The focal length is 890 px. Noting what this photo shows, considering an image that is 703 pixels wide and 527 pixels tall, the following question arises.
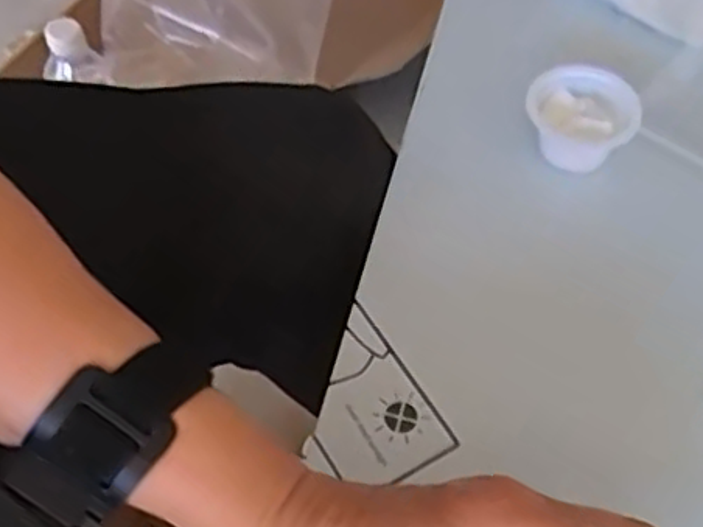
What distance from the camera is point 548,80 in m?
0.436

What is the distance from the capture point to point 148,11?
1.071m

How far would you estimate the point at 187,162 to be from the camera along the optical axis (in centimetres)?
43.4

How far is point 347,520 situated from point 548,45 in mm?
311

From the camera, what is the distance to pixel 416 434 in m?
0.362

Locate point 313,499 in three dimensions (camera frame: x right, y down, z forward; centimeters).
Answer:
(-1.2, 7.3, 26.9)

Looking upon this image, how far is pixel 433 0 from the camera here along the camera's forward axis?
48.09 inches

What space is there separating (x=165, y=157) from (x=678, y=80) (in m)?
0.266

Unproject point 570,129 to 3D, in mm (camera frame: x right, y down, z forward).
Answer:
(105, -64, 425)

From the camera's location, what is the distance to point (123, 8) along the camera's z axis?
3.533 feet

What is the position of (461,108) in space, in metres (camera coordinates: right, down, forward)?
(0.058, -0.080, 0.465)

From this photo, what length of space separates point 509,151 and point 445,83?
0.053 m

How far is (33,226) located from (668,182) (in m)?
0.300

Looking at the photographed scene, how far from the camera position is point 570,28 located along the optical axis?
48.4 cm

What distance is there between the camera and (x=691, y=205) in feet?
1.403

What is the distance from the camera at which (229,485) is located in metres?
0.267
